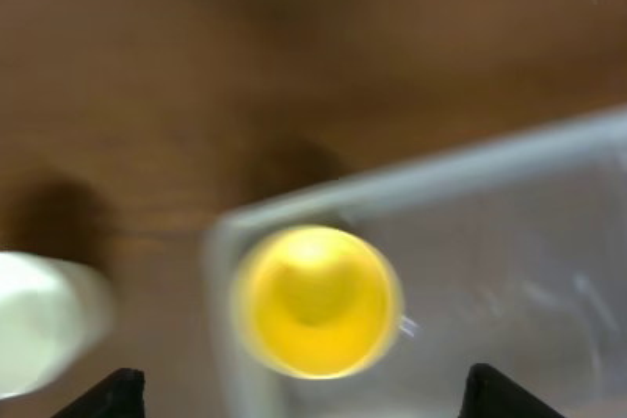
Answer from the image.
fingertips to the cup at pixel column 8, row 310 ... 230mm
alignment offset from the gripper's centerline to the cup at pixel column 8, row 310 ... left: 151mm and down: 93mm
